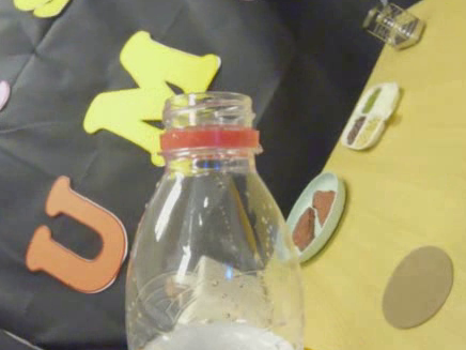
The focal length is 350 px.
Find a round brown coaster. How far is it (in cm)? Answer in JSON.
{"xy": [418, 287], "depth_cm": 30.9}
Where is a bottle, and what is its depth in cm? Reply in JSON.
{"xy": [214, 317], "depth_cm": 9.5}
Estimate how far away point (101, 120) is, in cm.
88.3
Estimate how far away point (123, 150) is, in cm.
88.6
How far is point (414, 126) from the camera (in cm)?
48.7
